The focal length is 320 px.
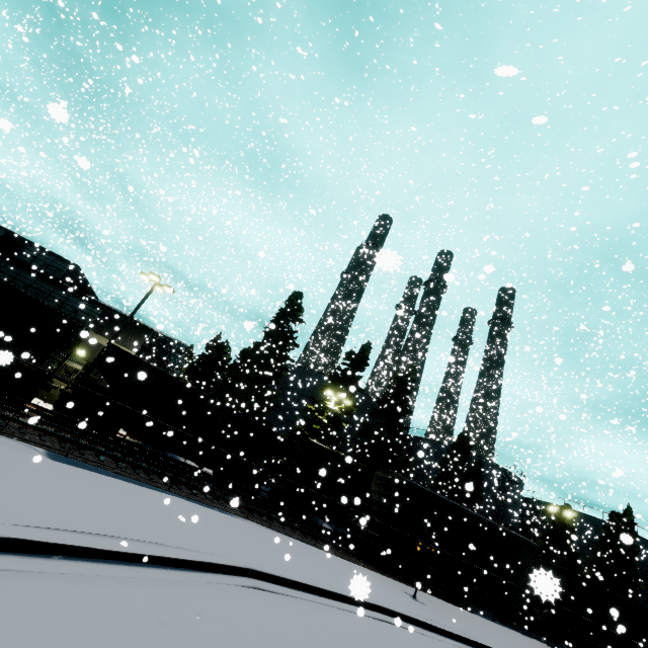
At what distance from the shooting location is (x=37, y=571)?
15.1ft

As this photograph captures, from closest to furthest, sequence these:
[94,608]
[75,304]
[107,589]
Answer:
[94,608] < [107,589] < [75,304]

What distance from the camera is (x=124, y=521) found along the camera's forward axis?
728 centimetres

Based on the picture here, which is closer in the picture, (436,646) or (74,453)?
(436,646)

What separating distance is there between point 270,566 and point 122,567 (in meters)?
4.74

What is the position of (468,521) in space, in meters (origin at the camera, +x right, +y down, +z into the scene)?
(10.40, 14.26, 23.34)

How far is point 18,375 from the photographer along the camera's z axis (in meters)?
7.91

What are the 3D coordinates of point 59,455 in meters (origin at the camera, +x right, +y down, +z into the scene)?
(-9.43, 4.67, 11.54)

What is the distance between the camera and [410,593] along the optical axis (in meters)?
15.0

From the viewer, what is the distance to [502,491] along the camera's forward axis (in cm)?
3912

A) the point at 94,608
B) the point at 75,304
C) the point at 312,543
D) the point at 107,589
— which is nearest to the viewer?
the point at 94,608

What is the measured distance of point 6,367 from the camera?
13828mm

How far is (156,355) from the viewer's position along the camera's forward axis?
29906 mm

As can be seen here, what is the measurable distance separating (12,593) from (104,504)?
4.09 meters

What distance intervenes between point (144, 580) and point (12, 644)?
2777 millimetres

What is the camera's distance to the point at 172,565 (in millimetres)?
6848

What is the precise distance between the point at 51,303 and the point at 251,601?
27220 millimetres

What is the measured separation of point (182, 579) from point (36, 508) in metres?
3.01

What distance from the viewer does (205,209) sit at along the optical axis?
14320 mm

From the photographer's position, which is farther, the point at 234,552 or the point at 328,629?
the point at 234,552

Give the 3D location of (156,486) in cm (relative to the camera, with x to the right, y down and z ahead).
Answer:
(-673, 652, 1301)

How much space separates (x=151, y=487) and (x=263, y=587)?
8200 millimetres

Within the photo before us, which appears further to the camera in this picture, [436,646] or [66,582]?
[436,646]
